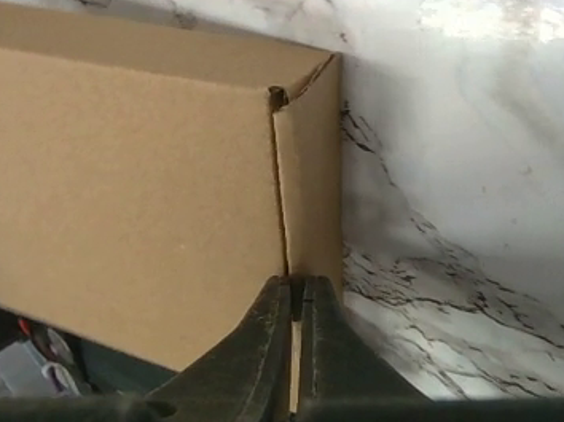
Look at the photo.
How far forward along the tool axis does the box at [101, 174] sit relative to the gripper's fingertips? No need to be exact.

About 1 inch.

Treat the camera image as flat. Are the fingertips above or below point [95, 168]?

The fingertips appear below point [95, 168] in the camera image.

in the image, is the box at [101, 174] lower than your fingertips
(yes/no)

No.

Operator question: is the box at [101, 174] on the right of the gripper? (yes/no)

No.

